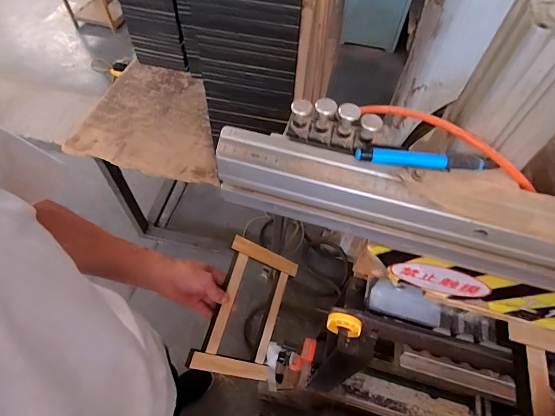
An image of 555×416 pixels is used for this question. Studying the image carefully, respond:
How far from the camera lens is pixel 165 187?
1798 millimetres

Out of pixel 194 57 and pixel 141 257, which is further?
pixel 194 57

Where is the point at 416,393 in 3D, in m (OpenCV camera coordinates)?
(0.343, 0.461, 0.862)

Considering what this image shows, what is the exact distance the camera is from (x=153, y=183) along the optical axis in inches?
70.44

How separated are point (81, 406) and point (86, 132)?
1076 millimetres

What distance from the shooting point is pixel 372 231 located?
1.152ft

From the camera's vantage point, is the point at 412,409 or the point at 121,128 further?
the point at 121,128

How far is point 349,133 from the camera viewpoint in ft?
1.04

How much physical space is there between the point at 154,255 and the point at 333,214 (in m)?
0.33

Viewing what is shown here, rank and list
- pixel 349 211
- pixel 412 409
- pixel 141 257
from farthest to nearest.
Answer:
pixel 412 409
pixel 141 257
pixel 349 211

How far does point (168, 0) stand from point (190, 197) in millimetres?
912

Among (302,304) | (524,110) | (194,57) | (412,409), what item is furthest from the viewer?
(302,304)

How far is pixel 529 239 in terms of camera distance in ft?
0.97

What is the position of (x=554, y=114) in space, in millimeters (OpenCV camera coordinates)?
(207, -70, 260)

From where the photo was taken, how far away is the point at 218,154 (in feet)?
1.07

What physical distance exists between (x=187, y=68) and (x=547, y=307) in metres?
1.33

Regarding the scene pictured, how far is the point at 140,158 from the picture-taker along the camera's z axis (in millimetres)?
1070

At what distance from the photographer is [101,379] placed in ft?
0.94

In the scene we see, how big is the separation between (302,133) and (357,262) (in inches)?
7.01

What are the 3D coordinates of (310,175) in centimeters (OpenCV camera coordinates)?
(3.0, -2.9, 31.5)

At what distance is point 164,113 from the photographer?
1.21 meters

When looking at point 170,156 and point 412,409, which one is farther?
point 170,156

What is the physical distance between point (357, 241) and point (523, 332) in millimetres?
1149
